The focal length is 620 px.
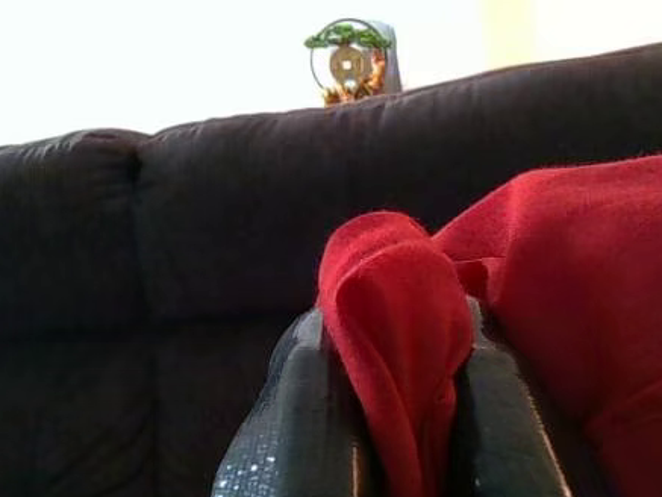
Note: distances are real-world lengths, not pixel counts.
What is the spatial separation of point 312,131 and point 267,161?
5.1 centimetres

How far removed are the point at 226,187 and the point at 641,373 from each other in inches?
21.34

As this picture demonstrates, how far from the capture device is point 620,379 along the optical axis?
0.240 feet

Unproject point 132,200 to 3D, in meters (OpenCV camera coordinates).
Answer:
(-0.197, -0.047, 0.619)

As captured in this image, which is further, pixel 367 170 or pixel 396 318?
pixel 367 170

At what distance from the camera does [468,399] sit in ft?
0.202

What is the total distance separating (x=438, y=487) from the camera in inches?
2.34

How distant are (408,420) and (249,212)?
0.537m

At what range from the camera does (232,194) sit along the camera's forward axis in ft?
1.938

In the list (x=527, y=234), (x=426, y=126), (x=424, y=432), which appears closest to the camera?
(x=424, y=432)

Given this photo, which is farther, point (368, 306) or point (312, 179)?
point (312, 179)

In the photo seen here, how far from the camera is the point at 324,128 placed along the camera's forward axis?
58.7cm

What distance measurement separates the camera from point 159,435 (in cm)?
62.5

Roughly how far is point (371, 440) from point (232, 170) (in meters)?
0.550

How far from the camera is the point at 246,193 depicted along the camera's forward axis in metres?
0.588

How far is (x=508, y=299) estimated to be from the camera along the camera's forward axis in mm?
82

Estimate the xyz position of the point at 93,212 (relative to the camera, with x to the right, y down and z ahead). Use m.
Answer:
(-0.236, -0.035, 0.618)

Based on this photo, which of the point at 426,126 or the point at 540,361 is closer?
the point at 540,361

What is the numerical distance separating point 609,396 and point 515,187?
0.119 ft

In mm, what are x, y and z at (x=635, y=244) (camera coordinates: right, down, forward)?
(38, 0, 76)

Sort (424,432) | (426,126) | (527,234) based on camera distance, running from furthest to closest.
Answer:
(426,126), (527,234), (424,432)

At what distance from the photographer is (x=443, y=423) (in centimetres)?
6.2
